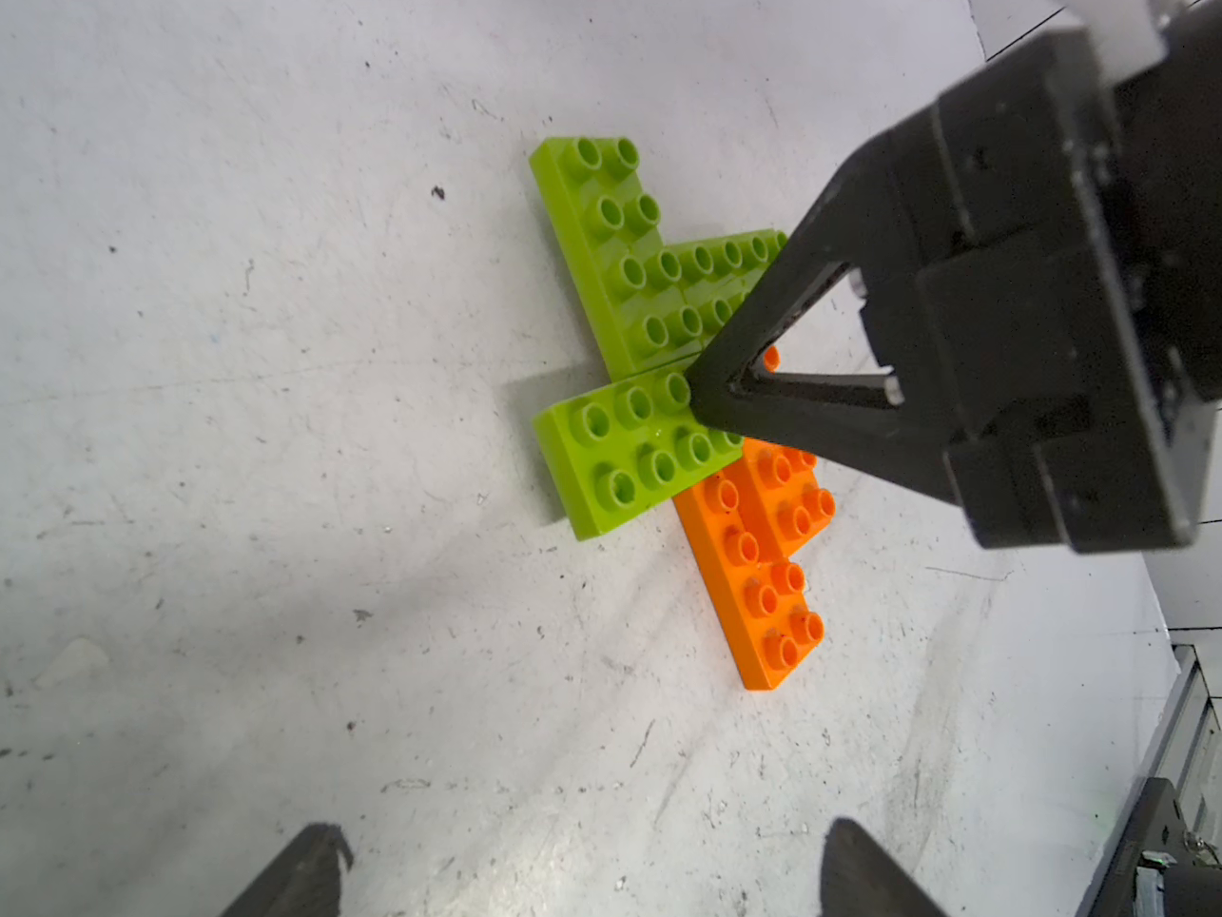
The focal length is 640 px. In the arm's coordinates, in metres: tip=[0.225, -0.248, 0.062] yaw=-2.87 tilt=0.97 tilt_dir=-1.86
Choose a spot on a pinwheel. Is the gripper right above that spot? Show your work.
Pinwheel: at (764, 562)
Going straight down, the gripper lands at: (413, 806)
Error right in the picture ≈ 0.106 m
Error up in the picture ≈ 0.057 m
Picture right, in the arm's axes = (cos(yaw), sin(yaw)) = (cos(-2.87), sin(-2.87)) = (-0.963, -0.268)
Picture up, in the arm's axes = (-sin(yaw), cos(yaw)) = (0.268, -0.963)
Move = error right × picture right + error up × picture up = 0.106 × (-0.963, -0.268) + 0.057 × (0.268, -0.963) = (-0.087, -0.083) m
Goal = tip + move = (0.225, -0.248) + (-0.087, -0.083) = (0.138, -0.331) m
Length of the move = √((-0.087)² + (-0.083)²) = 0.120 m
Lined up (within 0.02 m)? 0.120 ≥ 0.02, so no
